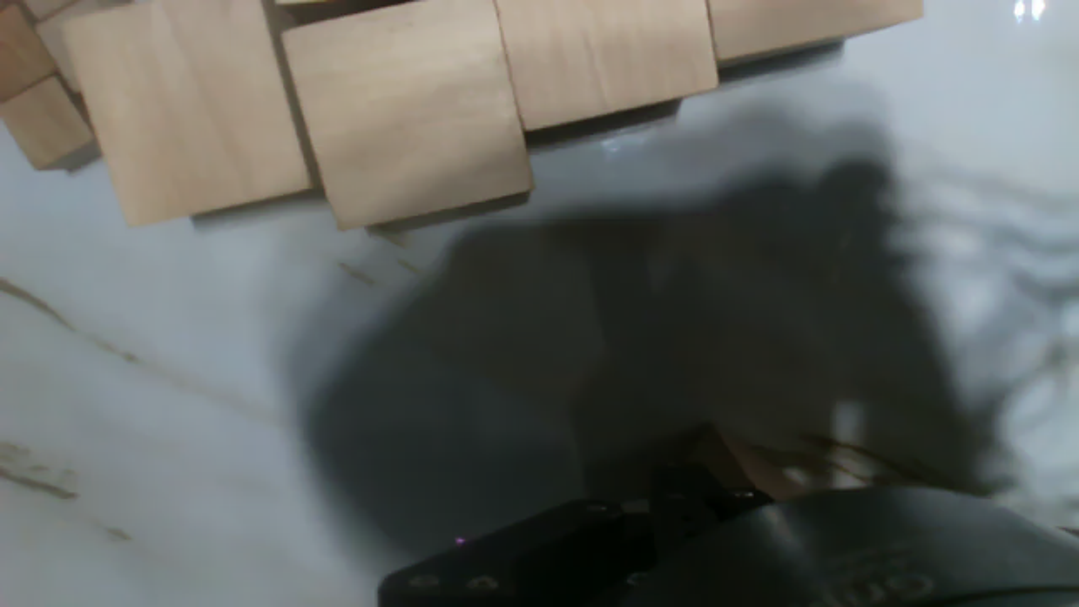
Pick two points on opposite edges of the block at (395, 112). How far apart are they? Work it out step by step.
Actual size ≈ 4.9 cm
Edge pixels: (311, 131), (510, 87)
Apparent size = √((510 − 311)² + (131 − 87)²) = 204 px
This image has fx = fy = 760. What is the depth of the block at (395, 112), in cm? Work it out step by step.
Depth = focal length × actual size / apparent size = 760 × 4.9 / 204 = 18.3 cm
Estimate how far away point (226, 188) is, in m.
0.184
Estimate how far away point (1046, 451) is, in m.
0.256
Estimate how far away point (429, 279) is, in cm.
23.9
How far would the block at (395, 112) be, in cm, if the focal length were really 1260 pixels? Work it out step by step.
Depth = focal length × actual size / apparent size = 1260 × 4.9 / 204 = 30.3 cm
